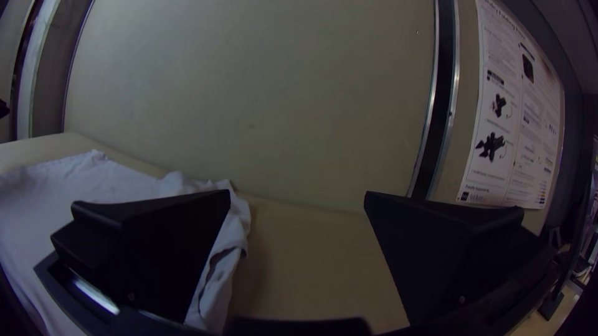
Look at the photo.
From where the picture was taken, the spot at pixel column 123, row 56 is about 0.534 m away.
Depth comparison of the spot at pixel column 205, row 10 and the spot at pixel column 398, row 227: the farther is the spot at pixel column 205, row 10.
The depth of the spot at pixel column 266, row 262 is 0.296 m.
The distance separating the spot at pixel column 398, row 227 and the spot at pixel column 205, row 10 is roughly 0.716 m.
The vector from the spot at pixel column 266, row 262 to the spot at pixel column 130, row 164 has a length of 0.491 m.
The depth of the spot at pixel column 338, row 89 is 0.556 m.
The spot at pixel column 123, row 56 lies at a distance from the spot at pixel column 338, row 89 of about 0.756 m.
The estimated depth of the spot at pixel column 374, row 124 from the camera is 0.565 m.
